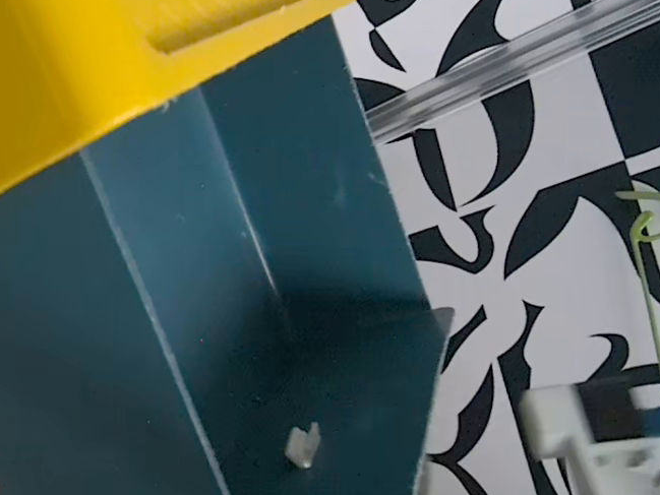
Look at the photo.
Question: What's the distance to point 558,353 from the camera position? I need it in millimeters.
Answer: Point 558,353 sits about 841 mm away.

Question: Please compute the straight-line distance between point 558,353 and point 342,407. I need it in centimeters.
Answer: I'd say 64.2 cm.

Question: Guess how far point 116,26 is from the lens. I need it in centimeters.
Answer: Somewhere near 10.2 cm.

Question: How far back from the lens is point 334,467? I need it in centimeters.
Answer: Somewhere near 20.7 cm.

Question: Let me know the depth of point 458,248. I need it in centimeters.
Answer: Roughly 91.0 cm from the viewpoint.

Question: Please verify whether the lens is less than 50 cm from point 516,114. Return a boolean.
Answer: false

